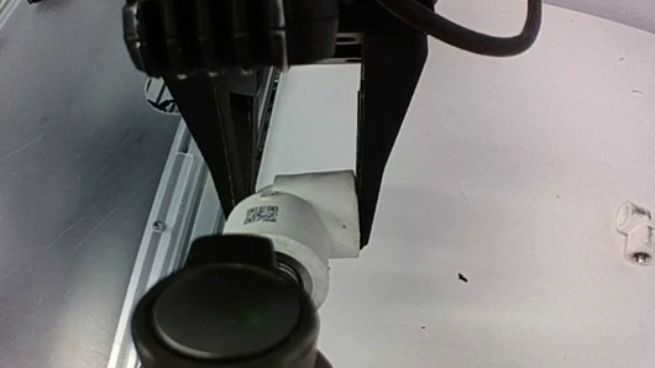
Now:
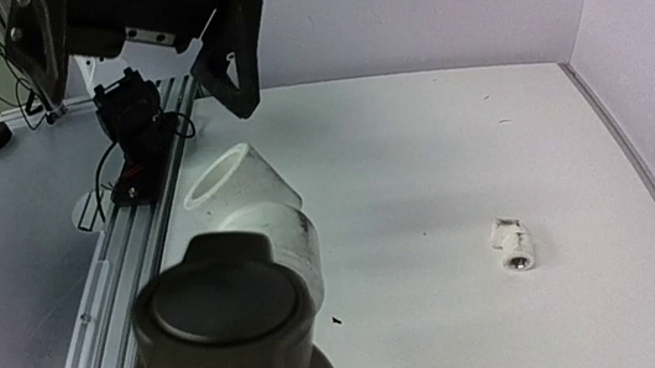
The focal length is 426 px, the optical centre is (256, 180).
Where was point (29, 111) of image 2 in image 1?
out of view
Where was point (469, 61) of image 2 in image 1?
[604, 12]
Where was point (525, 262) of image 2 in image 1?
[647, 258]
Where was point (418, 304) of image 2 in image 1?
[543, 276]
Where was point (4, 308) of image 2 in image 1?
[50, 197]
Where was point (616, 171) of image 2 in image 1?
out of view
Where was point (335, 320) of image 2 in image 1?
[461, 276]
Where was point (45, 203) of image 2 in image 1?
[109, 68]
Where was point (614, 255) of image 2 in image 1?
out of view
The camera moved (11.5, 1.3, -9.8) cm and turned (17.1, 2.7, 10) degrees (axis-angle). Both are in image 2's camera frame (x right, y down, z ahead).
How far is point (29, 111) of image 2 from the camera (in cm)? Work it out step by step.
Match in image 1: out of view, so can't triangulate
Depth ≈ 80.8 cm
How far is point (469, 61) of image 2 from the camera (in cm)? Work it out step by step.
Match in image 1: (604, 12)
Lens distortion: too large to triangulate
Depth ≈ 70.3 cm
